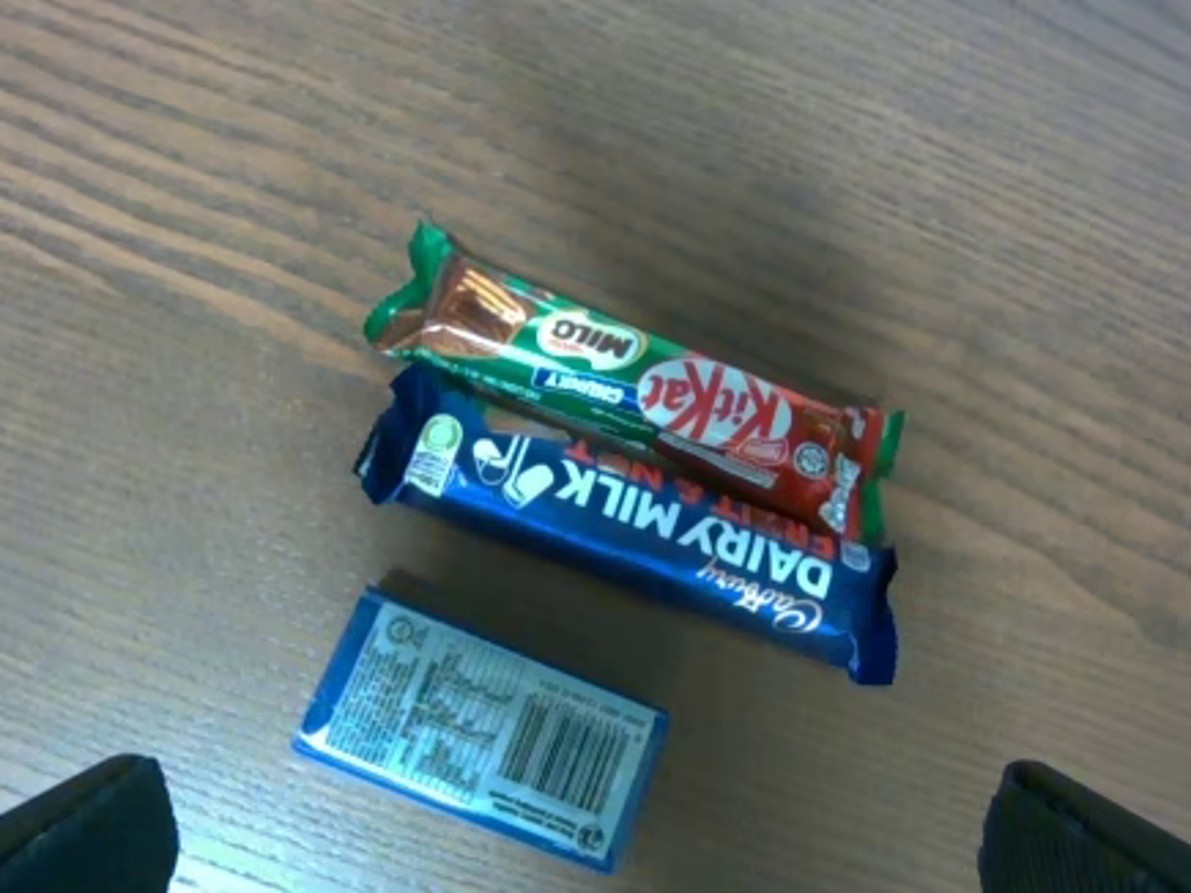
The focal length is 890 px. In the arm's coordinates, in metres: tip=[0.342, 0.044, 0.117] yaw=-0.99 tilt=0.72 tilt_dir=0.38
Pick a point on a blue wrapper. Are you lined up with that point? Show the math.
Blue wrapper: at (548, 491)
Going straight down, the gripper lands at: (481, 764)
Error right in the image ≈ 0.014 m
Error up in the image ≈ 0.064 m
Image right, in the arm's axes = (cos(yaw), sin(yaw)) = (cos(-0.99), sin(-0.99)) = (0.549, -0.836)
Image up, in the arm's axes = (-sin(yaw), cos(yaw)) = (0.836, 0.549)
Move = error right × image right + error up × image up = 0.014 × (0.549, -0.836) + 0.064 × (0.836, 0.549) = (0.061, 0.023) m
New position = tip + move = (0.342, 0.044) + (0.061, 0.023) = (0.403, 0.067) m
Length of the move = √(0.061² + 0.023²) = 0.065 m
Lined up (within 0.02 m)? 0.065 ≥ 0.02, so no
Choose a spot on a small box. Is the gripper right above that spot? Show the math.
Small box: at (444, 716)
Going straight down, the gripper lands at: (481, 764)
Error right in the image ≈ -0.009 m
Error up in the image ≈ 0.010 m
Image right, in the arm's axes = (cos(yaw), sin(yaw)) = (cos(-0.99), sin(-0.99)) = (0.549, -0.836)
Image up, in the arm's axes = (-sin(yaw), cos(yaw)) = (0.836, 0.549)
Move = error right × image right + error up × image up = -0.009 × (0.549, -0.836) + 0.010 × (0.836, 0.549) = (0.003, 0.013) m
New position = tip + move = (0.342, 0.044) + (0.003, 0.013) = (0.345, 0.057) m
Length of the move = √(0.003² + 0.013²) = 0.013 m
Lined up (within 0.02 m)? 0.013 < 0.02, so yes
